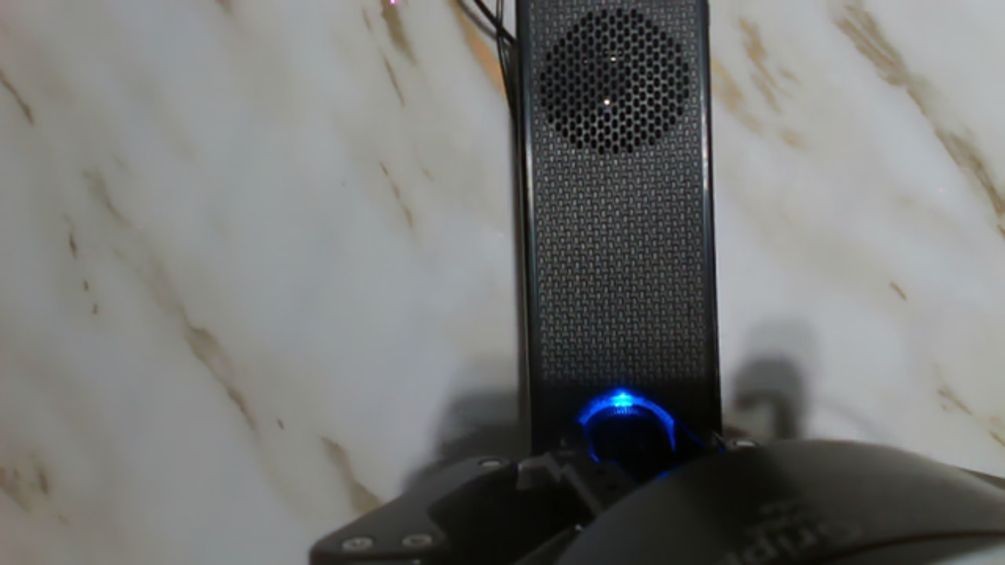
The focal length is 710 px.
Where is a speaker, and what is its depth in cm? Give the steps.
Position in the image: (616, 244)
Edge pixels: (519, 227), (712, 220)
Size in pixels = sqrt((712 - 519)**2 + (227 - 220)**2) = 193 px
True size ~ 6.0 cm
Distance from the camera = focal length * true size / size in pixels = 710 * 6.0 / 193 = 22.1 cm
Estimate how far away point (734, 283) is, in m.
0.27
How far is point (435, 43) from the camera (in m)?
0.28
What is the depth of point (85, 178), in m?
0.29
